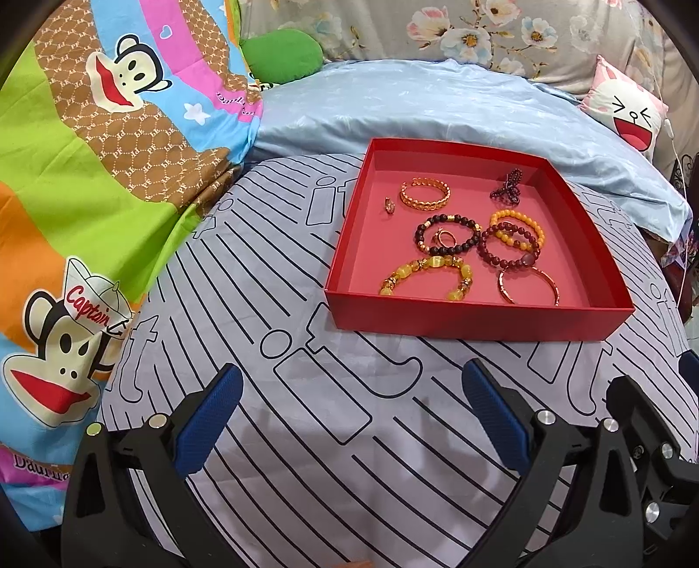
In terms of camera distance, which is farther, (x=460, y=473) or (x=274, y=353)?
(x=274, y=353)

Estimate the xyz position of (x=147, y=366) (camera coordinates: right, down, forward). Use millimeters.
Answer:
(-191, 78, 191)

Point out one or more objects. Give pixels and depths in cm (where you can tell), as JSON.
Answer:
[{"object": "small gold ring", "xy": [389, 206]}, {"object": "gold chain-link bangle", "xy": [425, 192]}, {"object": "yellow amber bead bracelet", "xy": [426, 278]}, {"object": "dark red bead bracelet", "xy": [509, 249]}, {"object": "shallow red cardboard tray", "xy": [476, 317], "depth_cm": 15.4}, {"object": "thin rose-gold open bangle", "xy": [529, 286]}]

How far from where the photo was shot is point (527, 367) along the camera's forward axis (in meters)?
0.161

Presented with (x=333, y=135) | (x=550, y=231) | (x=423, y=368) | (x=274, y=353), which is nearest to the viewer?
(x=423, y=368)

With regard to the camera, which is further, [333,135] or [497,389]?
[333,135]

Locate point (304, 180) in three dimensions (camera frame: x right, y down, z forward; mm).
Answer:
(-62, -142, 347)

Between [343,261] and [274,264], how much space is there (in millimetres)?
85

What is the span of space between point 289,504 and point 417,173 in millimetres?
369

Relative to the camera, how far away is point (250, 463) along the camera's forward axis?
14.4 centimetres

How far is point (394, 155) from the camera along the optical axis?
1.029ft

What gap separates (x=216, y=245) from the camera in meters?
0.281

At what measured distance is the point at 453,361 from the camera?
17.4cm

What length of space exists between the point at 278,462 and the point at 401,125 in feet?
1.558

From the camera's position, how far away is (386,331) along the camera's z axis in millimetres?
190

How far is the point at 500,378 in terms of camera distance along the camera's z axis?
0.161 meters

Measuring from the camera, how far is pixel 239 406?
0.170 metres

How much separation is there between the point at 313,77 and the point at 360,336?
3.179 feet
